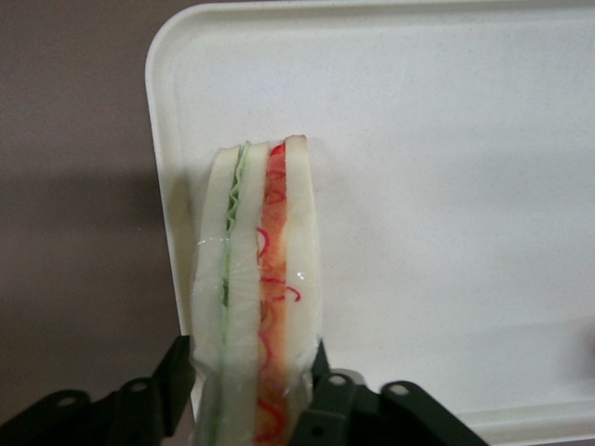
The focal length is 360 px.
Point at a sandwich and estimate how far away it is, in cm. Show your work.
Position in the image: (256, 278)
Endpoints: (192, 290), (320, 290)
Span in the image = 320 - 192 = 128 px
True span ≈ 4.8 cm
Depth = focal length * true span / span in the image = 360 * 4.8 / 128 = 13.5 cm
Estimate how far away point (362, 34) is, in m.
0.186
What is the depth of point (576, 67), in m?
0.198
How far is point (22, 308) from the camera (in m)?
0.206
